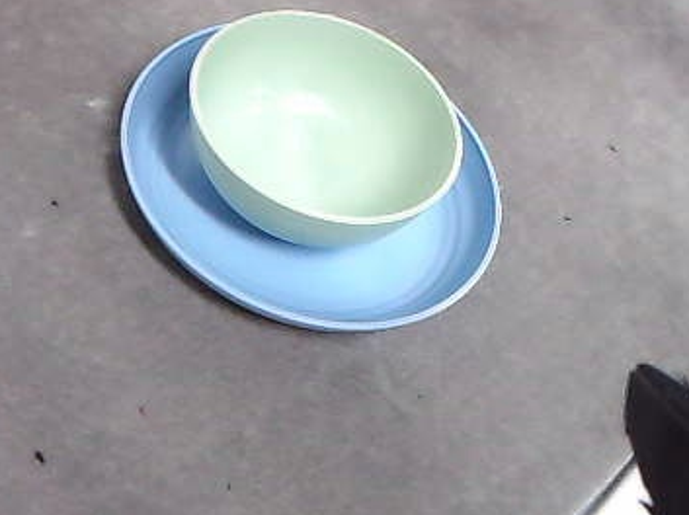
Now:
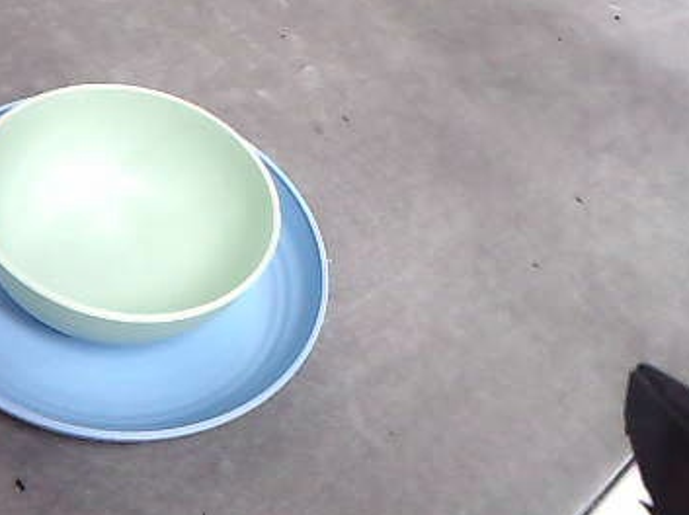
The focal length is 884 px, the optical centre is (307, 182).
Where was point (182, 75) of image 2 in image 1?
[196, 25]
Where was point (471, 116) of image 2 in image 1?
[499, 62]
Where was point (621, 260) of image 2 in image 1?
[657, 211]
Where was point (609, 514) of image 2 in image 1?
hidden
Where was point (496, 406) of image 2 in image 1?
[528, 367]
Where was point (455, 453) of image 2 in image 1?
[486, 416]
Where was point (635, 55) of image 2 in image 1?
out of view
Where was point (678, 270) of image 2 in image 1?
out of view
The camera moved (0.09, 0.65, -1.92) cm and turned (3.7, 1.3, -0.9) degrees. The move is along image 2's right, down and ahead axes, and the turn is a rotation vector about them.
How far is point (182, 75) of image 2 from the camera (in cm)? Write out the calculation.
Match in image 1: (196, 25)
Lens distortion: small
Corrected for the turn = (196, 25) rotated by (-3.7, -1.3, 0.9) degrees = (179, 81)
Shift in y = 81 - 75 = 6 px, too small to triangulate
Estimated depth ~ 54.8 cm
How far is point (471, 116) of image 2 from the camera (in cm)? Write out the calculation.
Match in image 1: (499, 62)
Lens distortion: small
Corrected for the turn = (499, 62) rotated by (-3.7, -1.3, 0.9) degrees = (478, 123)
Shift in x = 478 - 471 = 7 px, too small to triangulate
Estimated depth ~ 61.5 cm
